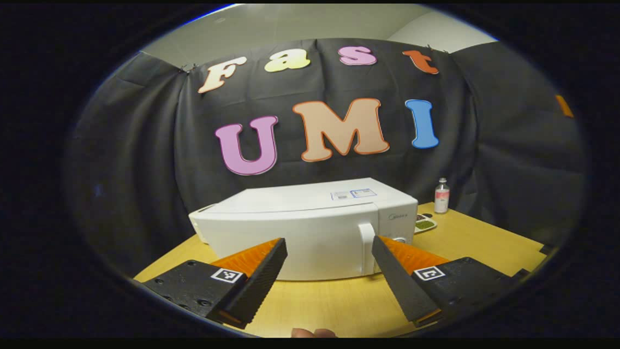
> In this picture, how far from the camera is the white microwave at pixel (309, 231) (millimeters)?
Close to 263 millimeters.
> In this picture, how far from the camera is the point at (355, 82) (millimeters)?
Close to 634 millimeters.
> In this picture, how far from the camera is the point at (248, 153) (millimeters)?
Close to 688 millimeters.
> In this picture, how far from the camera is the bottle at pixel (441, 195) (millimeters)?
Close to 541 millimeters.
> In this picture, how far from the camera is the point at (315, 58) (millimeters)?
Close to 620 millimeters.
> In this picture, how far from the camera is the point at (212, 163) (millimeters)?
Close to 700 millimeters.
